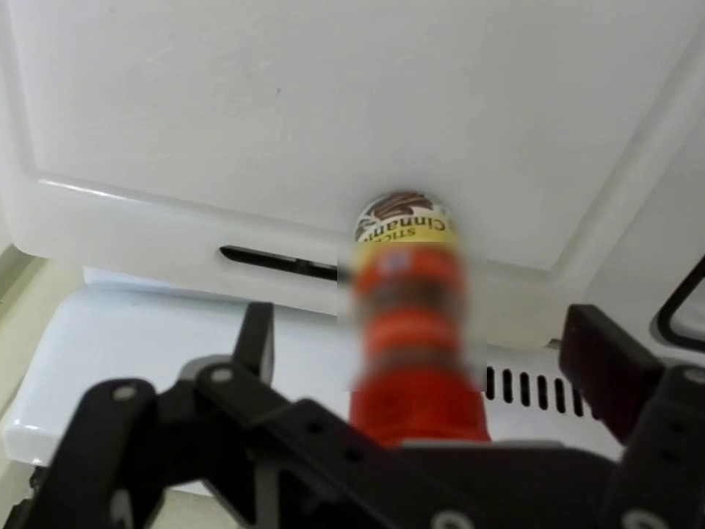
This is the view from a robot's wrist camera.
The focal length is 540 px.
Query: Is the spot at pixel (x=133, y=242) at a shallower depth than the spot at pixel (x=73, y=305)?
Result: yep
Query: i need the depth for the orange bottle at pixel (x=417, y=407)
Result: Its depth is about 15.4 centimetres.
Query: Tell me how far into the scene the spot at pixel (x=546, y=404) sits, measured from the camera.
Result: 32.2 centimetres from the camera.
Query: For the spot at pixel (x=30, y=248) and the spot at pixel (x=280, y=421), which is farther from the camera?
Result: The spot at pixel (x=30, y=248) is deeper.
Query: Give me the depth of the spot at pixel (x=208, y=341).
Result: I'd say 30.8 centimetres.
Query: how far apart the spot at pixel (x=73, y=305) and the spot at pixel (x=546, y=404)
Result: They're about 28.4 centimetres apart.
